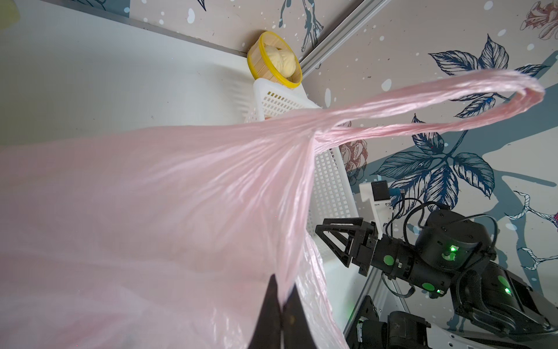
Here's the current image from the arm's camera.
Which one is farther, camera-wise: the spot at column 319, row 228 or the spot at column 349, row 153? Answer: spot at column 349, row 153
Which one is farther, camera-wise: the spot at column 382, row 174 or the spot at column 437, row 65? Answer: spot at column 382, row 174
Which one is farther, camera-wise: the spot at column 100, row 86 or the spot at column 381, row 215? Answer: spot at column 381, row 215
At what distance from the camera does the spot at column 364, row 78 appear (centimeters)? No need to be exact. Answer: 67
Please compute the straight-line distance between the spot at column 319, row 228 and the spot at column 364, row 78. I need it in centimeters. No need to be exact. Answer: 55
